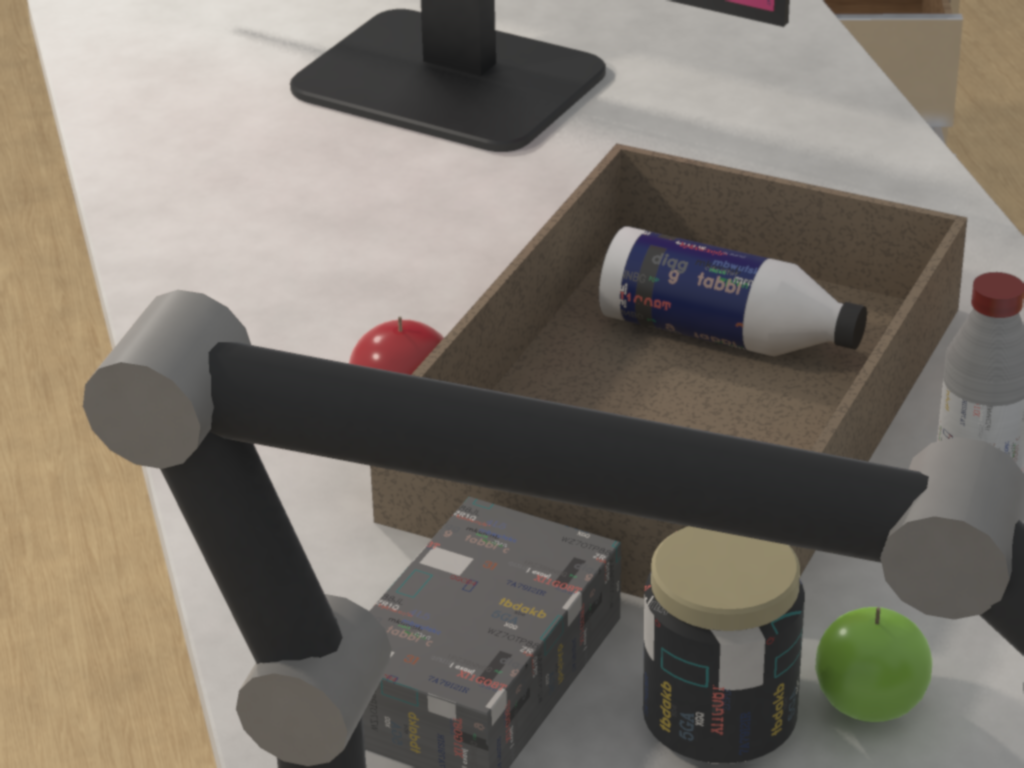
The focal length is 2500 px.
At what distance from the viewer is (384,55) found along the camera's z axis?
6.746ft

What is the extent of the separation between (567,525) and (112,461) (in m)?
1.604

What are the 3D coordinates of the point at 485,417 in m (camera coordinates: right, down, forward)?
(-0.012, 0.015, 1.129)

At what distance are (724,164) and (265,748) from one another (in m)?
0.828

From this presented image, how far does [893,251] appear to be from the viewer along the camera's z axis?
1.733 meters

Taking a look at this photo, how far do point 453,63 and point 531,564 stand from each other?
2.322 ft

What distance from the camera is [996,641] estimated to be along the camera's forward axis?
1453 mm

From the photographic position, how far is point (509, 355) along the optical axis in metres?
1.682

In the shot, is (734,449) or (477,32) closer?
(734,449)

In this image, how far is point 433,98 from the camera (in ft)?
6.539

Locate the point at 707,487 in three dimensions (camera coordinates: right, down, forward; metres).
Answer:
(0.088, 0.047, 1.125)

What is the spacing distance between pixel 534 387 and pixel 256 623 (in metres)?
0.512

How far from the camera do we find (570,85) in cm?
200.7

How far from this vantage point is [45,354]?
319.9cm

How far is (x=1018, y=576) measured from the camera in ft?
3.670

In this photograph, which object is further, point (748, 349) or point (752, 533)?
point (748, 349)

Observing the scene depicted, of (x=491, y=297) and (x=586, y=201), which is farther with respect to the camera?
(x=586, y=201)
